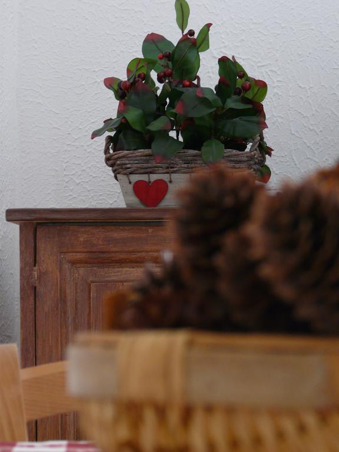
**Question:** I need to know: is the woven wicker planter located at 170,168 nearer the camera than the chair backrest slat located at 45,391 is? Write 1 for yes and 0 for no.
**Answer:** 0

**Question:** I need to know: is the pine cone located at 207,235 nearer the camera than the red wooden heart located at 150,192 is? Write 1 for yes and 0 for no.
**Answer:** 1

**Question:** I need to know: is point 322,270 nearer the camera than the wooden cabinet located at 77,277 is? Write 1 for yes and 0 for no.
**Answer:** 1

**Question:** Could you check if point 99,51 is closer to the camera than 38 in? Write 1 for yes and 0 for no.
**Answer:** 0

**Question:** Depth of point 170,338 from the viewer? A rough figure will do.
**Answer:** That's 25 in.

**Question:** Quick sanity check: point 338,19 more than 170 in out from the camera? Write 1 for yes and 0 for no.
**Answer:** 0

